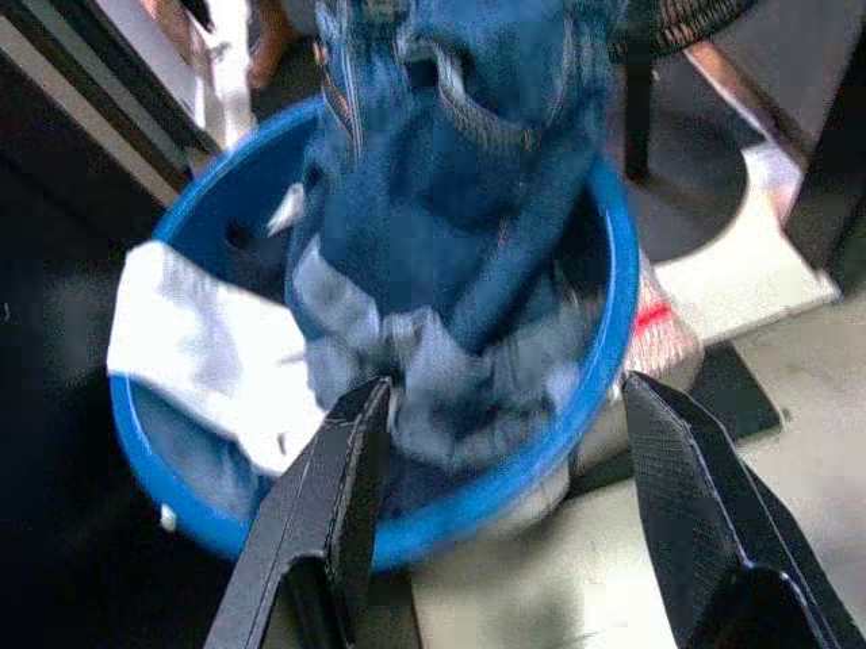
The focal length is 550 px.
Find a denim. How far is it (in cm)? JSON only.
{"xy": [452, 149], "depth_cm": 27.1}
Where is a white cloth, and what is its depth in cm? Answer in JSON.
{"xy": [199, 338], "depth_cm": 36.2}
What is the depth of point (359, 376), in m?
0.340
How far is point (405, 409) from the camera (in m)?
0.322
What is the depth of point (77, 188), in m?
0.360
